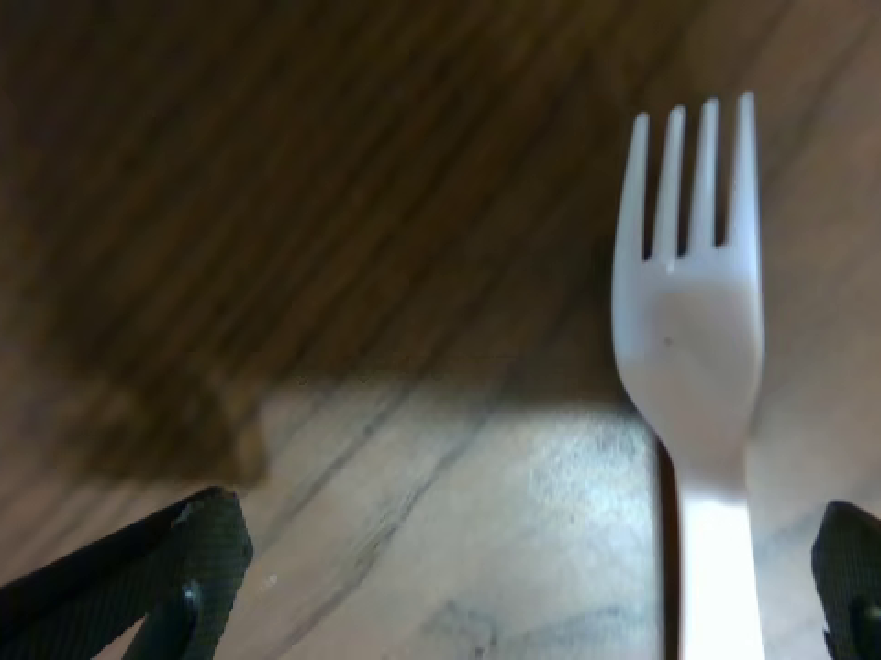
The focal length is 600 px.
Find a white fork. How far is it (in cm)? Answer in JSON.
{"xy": [687, 299], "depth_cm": 10.1}
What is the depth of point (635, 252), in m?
0.097
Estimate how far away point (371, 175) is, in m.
0.092
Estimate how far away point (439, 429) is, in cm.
10.5
